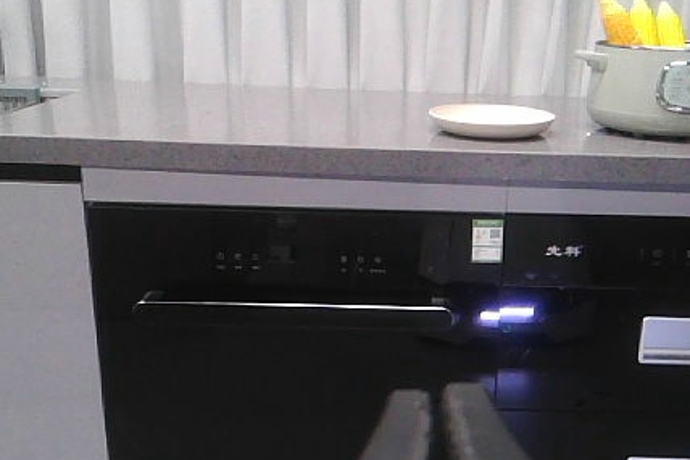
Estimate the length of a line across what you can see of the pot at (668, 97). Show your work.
Physical size ≈ 12.9 cm
Edges: (667, 136), (670, 47)
Size in the image = √((670 − 667)² + (136 − 47)²) = 89 px
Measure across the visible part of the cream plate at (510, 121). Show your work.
Physical size ≈ 17.8 cm
Edges: (434, 121), (553, 121)
Size in the image = 553 − 434 = 119 px
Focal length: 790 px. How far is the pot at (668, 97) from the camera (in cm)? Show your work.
Depth = focal length × physical size / size in the image = 790 × 12.9 / 89 = 114.5 cm
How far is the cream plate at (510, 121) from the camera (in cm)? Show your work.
Depth = focal length × physical size / size in the image = 790 × 17.8 / 119 = 118.2 cm
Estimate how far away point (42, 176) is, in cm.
108.1
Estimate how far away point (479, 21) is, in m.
1.658
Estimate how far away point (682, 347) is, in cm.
115.7
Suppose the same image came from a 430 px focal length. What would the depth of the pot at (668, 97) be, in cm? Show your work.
Depth = focal length × physical size / size in the image = 430 × 12.9 / 89 = 62.3 cm
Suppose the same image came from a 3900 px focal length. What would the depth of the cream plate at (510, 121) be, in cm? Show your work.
Depth = focal length × physical size / size in the image = 3900 × 17.8 / 119 = 583.4 cm
